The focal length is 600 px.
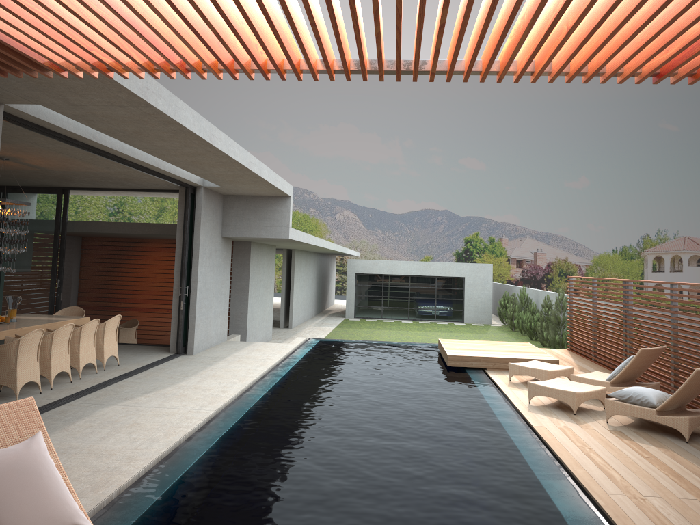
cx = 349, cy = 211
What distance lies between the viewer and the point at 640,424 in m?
7.44

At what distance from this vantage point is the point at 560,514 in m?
4.60

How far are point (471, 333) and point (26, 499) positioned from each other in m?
22.2

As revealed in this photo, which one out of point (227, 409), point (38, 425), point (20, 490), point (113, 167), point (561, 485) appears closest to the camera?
point (20, 490)

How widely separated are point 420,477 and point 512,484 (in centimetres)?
79

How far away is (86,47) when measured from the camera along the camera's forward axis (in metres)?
3.65

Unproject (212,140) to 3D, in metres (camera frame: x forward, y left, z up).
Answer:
(7.54, 1.72, 0.89)

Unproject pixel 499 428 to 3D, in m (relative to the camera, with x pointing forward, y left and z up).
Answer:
(7.06, -1.75, -2.53)

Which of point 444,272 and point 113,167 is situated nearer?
point 113,167

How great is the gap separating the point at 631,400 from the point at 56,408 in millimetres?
6910

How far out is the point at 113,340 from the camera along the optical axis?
9934mm

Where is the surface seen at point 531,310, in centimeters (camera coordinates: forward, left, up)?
(2164, -650, -354)

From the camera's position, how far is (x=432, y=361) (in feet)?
39.0

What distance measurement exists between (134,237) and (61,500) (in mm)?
14066

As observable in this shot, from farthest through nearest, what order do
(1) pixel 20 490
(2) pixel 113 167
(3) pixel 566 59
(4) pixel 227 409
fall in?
(2) pixel 113 167
(4) pixel 227 409
(3) pixel 566 59
(1) pixel 20 490

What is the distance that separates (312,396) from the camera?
8.37 m

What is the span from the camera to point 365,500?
188 inches

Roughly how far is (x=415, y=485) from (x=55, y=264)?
10.3 meters

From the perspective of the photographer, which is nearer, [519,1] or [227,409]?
[519,1]

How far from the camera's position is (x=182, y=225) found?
1183 cm

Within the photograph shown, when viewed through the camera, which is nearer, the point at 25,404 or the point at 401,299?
the point at 25,404

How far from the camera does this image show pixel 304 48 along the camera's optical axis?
3.51m

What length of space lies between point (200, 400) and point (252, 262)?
329 inches
